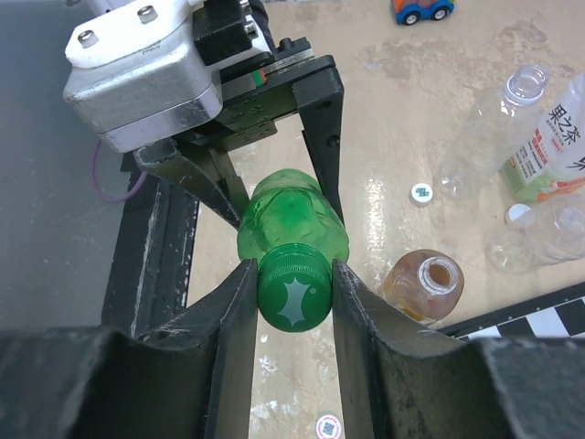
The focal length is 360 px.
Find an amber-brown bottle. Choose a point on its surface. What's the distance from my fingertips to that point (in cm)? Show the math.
Where the fingertips would meet: at (296, 268), depth ≈ 14.9 cm
Amber-brown bottle: at (423, 285), depth ≈ 29.5 cm
Forward = object depth - fingertip depth = 29.5 - 14.9 = 14.6 cm
Right of the fingertips ≈ 10.3 cm
Down from the fingertips ≈ 3.2 cm
Straight-line distance = √(forward² + right² + down²) = √(14.6² + 10.3² + 3.2²) = 18.2 cm
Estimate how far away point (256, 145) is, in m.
0.549
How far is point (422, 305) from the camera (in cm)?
30.7
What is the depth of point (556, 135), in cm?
38.2
